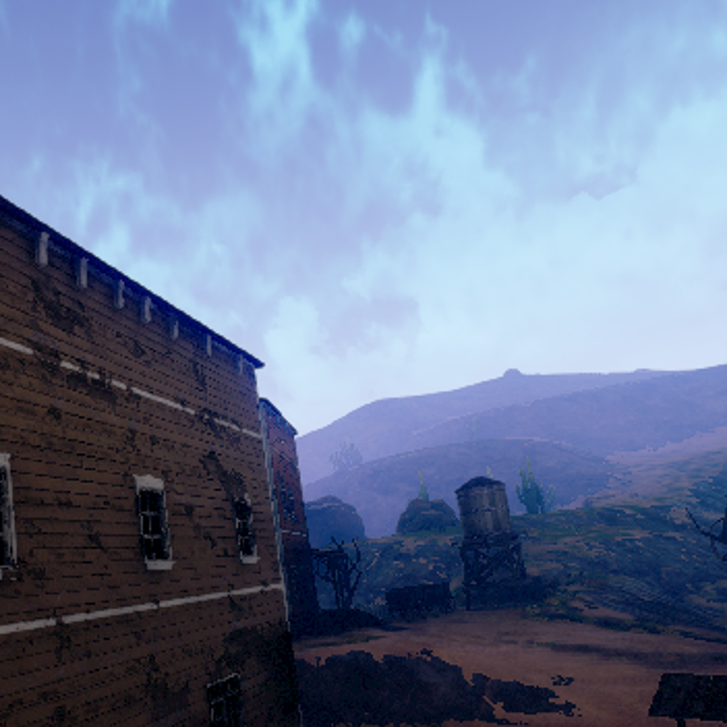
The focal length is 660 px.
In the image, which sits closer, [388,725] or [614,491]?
[388,725]

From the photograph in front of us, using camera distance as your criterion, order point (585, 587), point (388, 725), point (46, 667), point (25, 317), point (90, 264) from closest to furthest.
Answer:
point (46, 667)
point (25, 317)
point (90, 264)
point (388, 725)
point (585, 587)

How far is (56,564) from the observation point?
8719 mm

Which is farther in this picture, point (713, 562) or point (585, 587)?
point (713, 562)

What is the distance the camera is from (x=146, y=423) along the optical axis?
12.1 m

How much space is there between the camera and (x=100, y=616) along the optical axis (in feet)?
30.5

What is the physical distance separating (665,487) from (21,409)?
6955cm

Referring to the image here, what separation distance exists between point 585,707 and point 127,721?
1463cm

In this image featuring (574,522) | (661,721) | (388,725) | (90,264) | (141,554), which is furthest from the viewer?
(574,522)

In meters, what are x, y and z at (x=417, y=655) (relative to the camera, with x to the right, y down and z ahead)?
(1.89, 10.13, 22.12)

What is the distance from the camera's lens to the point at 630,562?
147 ft

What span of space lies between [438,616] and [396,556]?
17.3m

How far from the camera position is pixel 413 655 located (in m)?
22.1

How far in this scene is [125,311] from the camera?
12.5 meters

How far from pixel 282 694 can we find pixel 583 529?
4006 cm

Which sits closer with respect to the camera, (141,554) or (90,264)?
(141,554)

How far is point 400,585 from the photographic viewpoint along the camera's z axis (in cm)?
4491

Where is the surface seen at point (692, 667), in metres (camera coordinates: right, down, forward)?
(10.95, 10.33, 22.74)

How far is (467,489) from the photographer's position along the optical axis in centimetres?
3514

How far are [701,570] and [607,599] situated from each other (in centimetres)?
1292

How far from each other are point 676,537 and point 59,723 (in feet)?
163

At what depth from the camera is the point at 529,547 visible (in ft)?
156

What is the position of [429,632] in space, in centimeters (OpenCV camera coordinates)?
(286, 1163, 2774)
